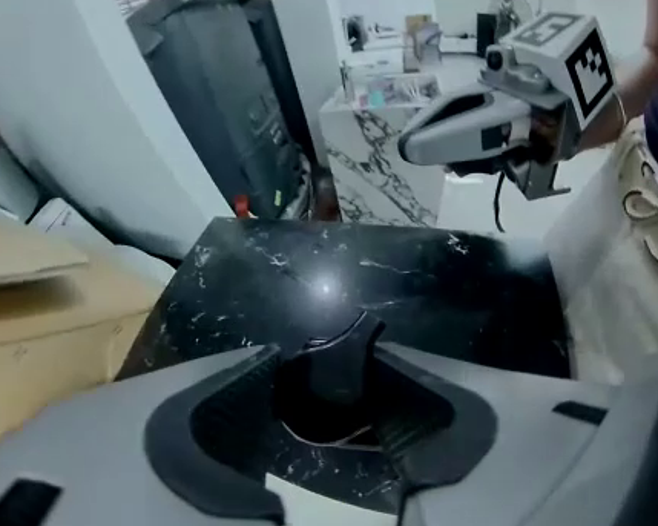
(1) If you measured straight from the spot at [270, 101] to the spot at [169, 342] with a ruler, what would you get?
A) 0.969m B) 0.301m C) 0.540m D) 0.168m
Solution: A)
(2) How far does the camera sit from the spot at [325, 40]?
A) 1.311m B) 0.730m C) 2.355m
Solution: B)
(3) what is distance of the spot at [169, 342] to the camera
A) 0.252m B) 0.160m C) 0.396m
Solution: A)
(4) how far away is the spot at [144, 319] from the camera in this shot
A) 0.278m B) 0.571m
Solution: A)
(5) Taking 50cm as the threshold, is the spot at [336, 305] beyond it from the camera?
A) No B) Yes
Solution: A)
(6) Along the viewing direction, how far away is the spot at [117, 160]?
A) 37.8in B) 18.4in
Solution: B)
